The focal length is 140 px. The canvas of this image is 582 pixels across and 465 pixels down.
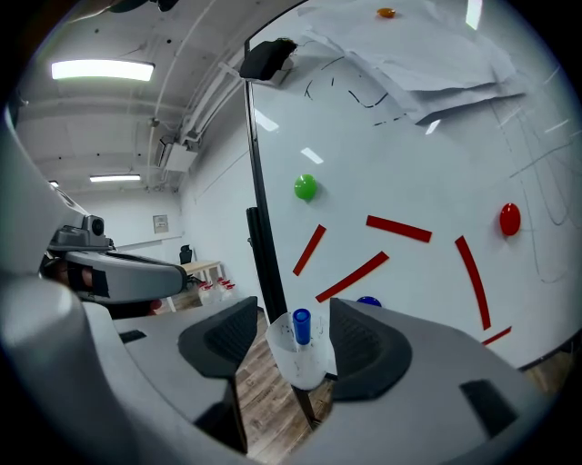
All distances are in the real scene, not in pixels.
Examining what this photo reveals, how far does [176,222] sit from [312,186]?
195.17 inches

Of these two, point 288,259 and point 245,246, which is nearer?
point 288,259

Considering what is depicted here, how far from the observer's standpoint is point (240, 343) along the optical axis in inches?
2.61

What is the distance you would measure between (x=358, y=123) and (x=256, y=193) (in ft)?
0.55

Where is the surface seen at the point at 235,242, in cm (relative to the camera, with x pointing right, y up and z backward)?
(-83.6, -16.7, -188.0)

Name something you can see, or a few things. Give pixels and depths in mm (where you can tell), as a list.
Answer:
- blue-capped marker [302,325]: 106 mm
- small translucent cup [298,363]

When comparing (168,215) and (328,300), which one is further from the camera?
(168,215)

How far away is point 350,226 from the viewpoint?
0.14 metres

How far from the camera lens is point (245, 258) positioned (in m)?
1.78

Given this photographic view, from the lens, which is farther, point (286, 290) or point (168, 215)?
point (168, 215)

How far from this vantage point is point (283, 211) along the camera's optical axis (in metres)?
0.19

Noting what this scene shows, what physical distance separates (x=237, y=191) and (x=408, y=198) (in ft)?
6.17

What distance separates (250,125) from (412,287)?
0.33m

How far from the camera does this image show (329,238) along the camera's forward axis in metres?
0.15

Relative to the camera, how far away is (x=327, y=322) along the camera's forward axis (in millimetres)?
165

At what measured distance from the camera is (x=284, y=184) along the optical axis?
180 mm

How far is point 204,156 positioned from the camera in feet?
7.45

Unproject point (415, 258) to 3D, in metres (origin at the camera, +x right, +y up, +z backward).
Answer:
(0.115, -0.026, -0.104)
